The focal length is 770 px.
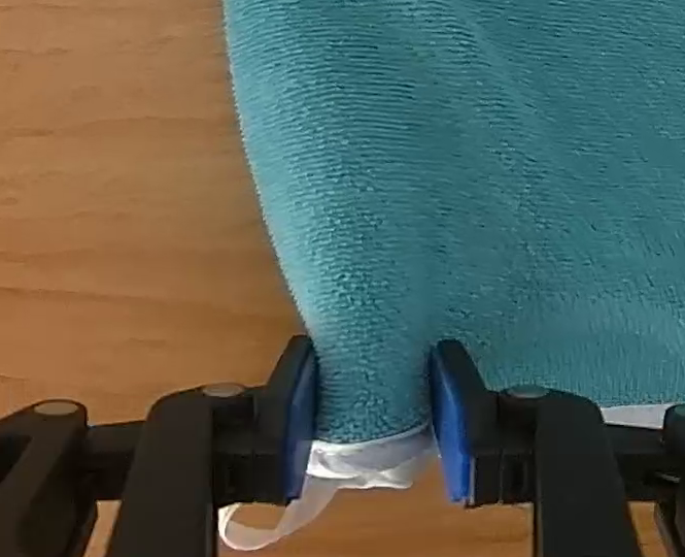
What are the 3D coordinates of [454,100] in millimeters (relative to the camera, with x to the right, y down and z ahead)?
(21, -33, 142)

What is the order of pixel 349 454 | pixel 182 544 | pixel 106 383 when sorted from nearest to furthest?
pixel 182 544, pixel 349 454, pixel 106 383

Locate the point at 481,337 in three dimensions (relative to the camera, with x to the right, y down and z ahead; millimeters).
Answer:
(26, 12, 146)

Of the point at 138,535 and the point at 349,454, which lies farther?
the point at 349,454

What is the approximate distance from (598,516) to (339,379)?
0.067 meters

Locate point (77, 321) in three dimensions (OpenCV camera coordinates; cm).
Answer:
(-5.9, 1.1, 16.5)

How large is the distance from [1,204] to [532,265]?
114 mm

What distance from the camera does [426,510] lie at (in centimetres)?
16.6

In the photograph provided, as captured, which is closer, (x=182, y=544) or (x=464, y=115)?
(x=182, y=544)

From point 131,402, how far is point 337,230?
0.067m

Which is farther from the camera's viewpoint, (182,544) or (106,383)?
(106,383)

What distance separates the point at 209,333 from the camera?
0.551 feet

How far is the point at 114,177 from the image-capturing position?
0.533ft

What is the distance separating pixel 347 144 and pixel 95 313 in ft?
0.229

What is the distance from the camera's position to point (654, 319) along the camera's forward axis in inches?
6.06

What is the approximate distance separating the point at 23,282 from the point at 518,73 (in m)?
0.115

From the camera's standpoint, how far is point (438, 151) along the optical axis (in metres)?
0.142

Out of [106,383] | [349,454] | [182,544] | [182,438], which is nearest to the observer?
[182,544]

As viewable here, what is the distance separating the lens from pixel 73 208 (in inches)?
6.40

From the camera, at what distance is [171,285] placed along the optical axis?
166 mm

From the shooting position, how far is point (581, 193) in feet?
0.491

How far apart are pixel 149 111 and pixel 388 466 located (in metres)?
0.089

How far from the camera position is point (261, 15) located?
0.455 ft
